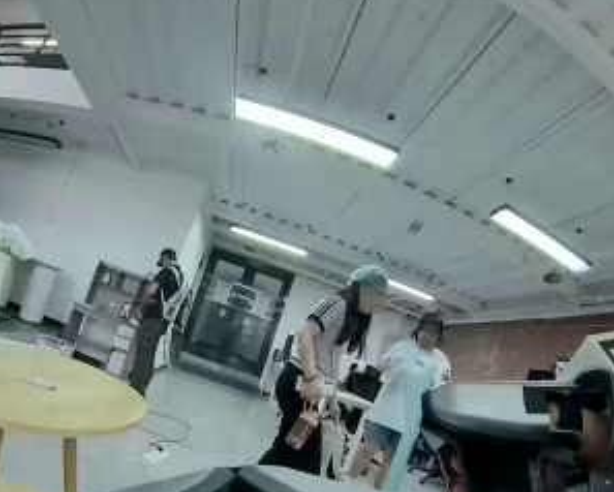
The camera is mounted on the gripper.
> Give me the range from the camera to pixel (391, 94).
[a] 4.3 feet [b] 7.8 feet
b
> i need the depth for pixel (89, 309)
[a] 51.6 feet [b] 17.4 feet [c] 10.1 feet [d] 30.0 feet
c
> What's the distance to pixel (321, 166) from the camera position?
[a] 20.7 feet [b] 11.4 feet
b
